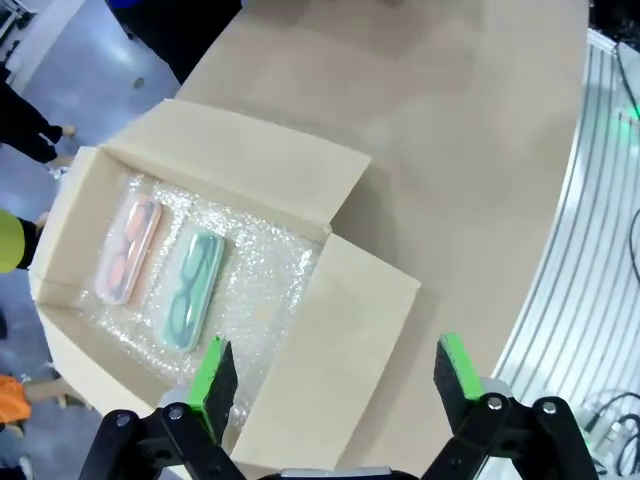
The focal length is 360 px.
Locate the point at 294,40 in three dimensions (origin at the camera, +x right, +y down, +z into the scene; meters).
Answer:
(-0.040, -0.323, 0.509)

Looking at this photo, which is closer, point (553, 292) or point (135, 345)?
point (135, 345)

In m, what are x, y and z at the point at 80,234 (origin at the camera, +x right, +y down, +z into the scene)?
(-0.358, -0.016, 0.461)

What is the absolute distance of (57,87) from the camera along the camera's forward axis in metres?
2.019

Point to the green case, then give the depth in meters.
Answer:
[192, 289], 0.455 meters

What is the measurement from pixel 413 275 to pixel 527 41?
17.02 inches

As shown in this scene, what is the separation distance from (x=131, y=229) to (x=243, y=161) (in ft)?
0.738

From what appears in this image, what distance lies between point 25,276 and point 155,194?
1919 mm

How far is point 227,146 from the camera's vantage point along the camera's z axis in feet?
1.413

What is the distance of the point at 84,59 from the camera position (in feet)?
6.627

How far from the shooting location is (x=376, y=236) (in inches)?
17.15

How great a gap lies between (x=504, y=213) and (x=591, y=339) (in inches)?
12.31

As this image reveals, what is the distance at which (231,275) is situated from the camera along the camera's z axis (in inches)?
18.01

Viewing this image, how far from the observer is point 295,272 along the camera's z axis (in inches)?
17.46

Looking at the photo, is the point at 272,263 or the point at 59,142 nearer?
the point at 272,263

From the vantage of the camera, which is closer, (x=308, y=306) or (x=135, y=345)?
(x=308, y=306)

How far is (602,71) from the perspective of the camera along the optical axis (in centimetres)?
56.0

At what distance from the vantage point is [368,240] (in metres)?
0.437

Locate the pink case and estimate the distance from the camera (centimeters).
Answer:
[125, 249], 49.6 centimeters
